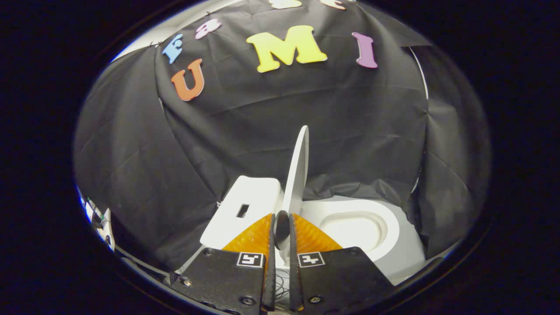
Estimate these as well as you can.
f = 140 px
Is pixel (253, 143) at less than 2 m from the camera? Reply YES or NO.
YES

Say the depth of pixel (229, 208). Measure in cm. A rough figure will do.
41 cm

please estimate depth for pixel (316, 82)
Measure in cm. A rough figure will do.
67 cm

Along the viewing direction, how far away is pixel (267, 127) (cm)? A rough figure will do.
92 cm

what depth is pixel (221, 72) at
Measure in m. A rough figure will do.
0.68 m

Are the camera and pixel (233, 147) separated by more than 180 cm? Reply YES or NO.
NO

